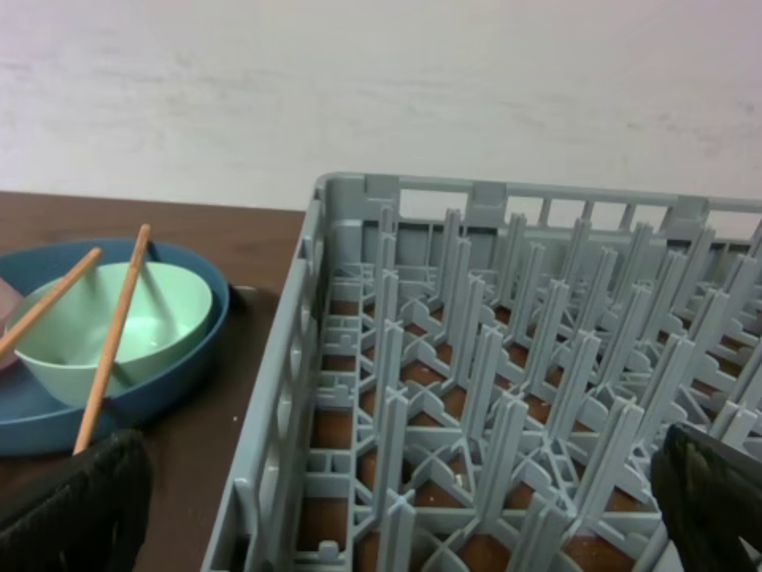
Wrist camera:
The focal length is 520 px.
[request] Does a 20 in forward stroke of the gripper carry the fingertips past the mint green bowl located at (57, 350)? Write 1 for yes and 0 for no.
[reply] 1
[request] which way do i move the gripper sideways to get away from the dark blue bowl located at (29, 431)?
[reply] right
[request] Does the hand show up to the left of the mint green bowl located at (57, 350) in the frame? Write 1 for yes and 0 for no.
[reply] 0
